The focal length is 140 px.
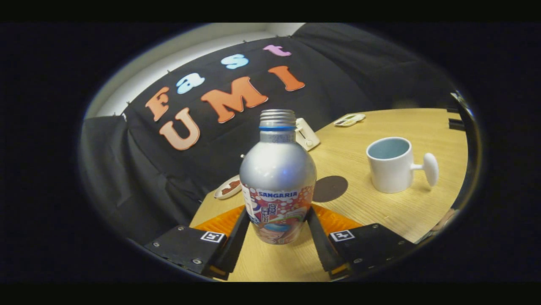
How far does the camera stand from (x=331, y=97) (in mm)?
716

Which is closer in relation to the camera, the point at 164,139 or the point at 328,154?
the point at 328,154

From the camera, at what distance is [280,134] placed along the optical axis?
9.9 centimetres

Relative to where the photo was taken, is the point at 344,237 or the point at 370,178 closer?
the point at 344,237

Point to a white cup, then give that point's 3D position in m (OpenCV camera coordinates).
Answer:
(389, 166), at (0.145, 0.012, 0.129)

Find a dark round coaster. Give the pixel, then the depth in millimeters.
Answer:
(330, 188), 257 millimeters

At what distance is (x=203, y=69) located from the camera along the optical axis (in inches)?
23.14

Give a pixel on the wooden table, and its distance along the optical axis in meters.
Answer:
(380, 212), 0.139 meters

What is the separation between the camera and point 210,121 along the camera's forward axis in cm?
70.1

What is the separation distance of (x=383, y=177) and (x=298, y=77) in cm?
77.0

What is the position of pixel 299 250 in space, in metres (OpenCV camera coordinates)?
(0.038, 0.155, 0.159)

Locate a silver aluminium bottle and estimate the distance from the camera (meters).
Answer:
[277,169], 0.093 meters

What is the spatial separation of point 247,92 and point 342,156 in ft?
2.041

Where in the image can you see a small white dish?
[226,185]

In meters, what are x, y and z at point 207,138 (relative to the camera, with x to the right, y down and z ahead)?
(-0.382, -0.128, 0.728)

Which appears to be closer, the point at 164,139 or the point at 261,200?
the point at 261,200

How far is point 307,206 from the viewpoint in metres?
0.113

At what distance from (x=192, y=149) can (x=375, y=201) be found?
2.866ft

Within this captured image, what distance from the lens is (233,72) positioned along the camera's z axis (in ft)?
2.048

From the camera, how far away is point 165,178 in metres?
0.715

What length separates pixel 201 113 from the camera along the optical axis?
0.678 metres

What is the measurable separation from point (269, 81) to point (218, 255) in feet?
2.698
